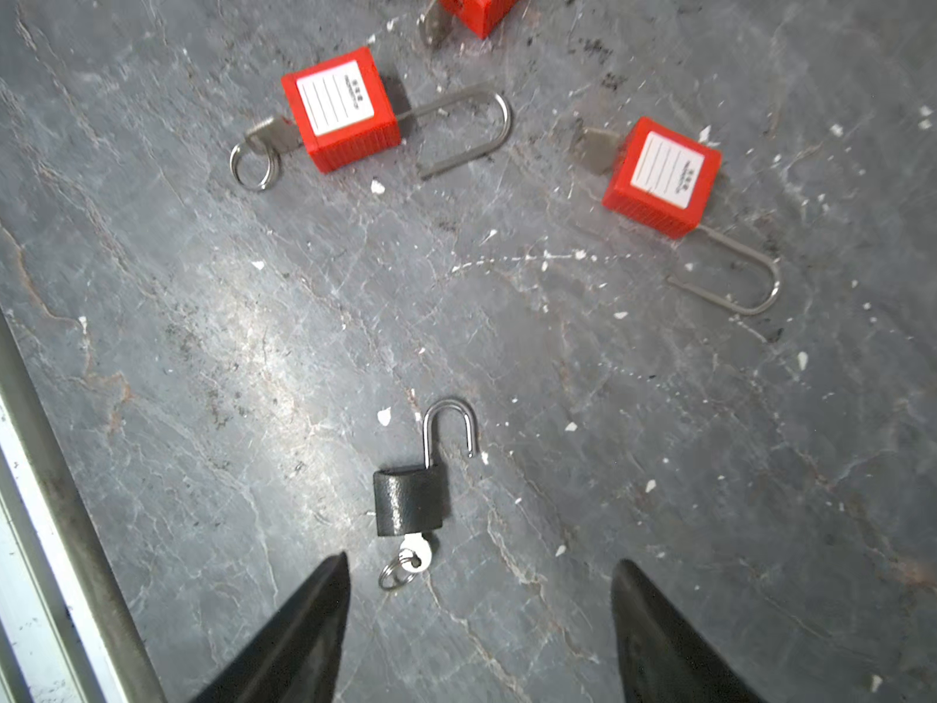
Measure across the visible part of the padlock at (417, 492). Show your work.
True span ≈ 3.9 cm
Edge pixels: (373, 474), (447, 505)
Apparent span = √((447 - 373)² + (505 - 474)²) = 80 px
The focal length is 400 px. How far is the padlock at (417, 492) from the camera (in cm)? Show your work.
Depth = focal length · true span / apparent span = 400 · 3.9 / 80 = 19.5 cm
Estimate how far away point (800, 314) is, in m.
0.215
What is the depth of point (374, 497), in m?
0.201
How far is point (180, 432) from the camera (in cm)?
19.9
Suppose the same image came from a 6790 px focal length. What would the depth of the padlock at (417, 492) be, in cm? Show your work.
Depth = focal length · true span / apparent span = 6790 · 3.9 / 80 = 331.0 cm
